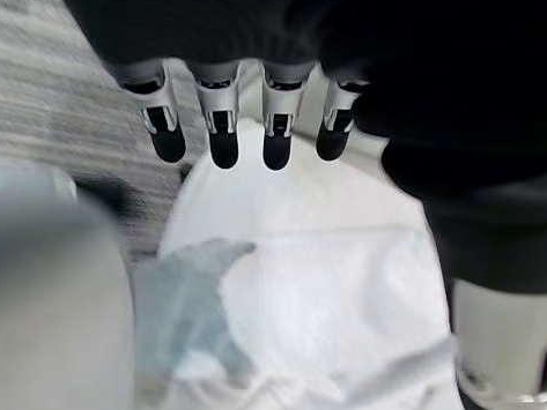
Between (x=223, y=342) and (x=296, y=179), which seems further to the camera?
(x=296, y=179)

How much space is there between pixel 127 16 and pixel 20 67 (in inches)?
23.11

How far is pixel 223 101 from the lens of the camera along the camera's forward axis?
0.540ft

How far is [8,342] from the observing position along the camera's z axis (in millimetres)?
180

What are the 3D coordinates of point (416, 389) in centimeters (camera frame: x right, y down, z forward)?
(10.6, 13.6, 25.4)

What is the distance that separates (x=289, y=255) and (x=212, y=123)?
10.9 centimetres

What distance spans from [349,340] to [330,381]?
3.1cm

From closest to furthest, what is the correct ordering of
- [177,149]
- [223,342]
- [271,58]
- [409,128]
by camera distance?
[409,128]
[271,58]
[177,149]
[223,342]

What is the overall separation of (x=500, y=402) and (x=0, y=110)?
2.123 feet

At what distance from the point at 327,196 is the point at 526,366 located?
20.6 cm

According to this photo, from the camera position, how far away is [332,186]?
0.276 meters

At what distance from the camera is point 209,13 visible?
0.073m

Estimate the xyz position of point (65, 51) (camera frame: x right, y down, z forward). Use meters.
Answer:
(-0.307, -0.225, 0.562)

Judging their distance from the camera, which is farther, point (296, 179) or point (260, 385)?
point (296, 179)

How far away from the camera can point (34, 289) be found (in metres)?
0.201

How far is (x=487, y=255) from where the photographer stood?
0.064 metres

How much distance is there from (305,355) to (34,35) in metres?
0.591

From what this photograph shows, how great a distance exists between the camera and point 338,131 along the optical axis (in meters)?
0.165

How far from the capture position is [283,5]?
6.4 cm

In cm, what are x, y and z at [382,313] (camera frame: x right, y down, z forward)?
(7.7, 7.7, 24.8)

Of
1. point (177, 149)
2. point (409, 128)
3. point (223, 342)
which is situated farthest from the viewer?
point (223, 342)

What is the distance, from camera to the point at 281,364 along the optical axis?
22.6cm

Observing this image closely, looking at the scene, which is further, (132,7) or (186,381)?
(186,381)
